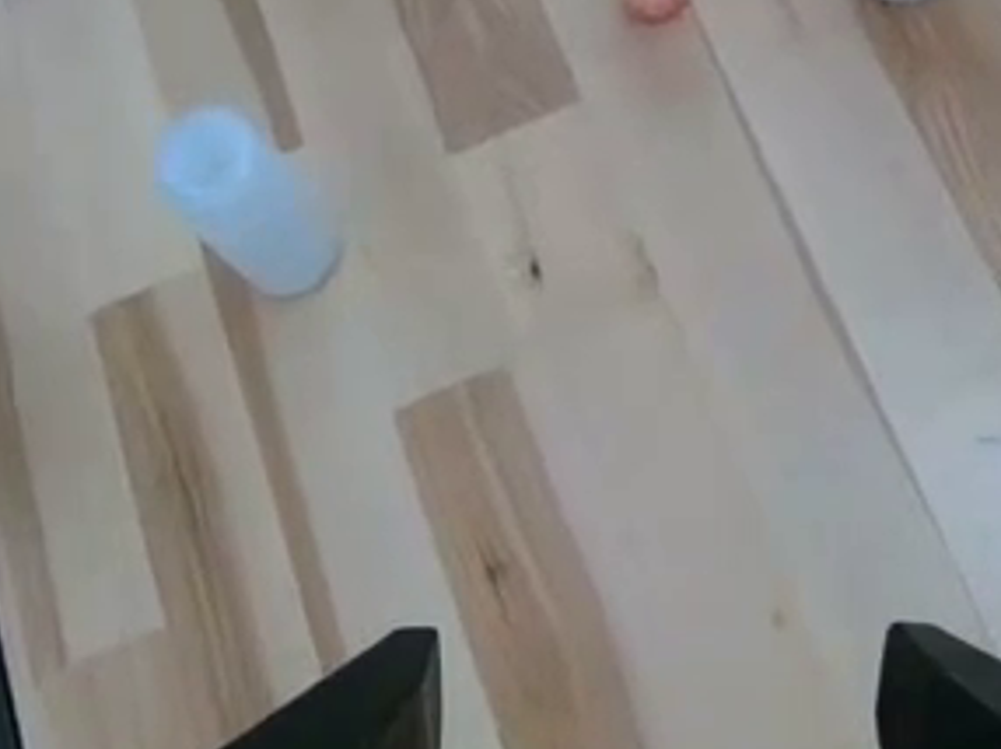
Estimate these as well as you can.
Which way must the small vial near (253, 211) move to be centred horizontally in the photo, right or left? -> Right
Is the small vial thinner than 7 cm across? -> Yes
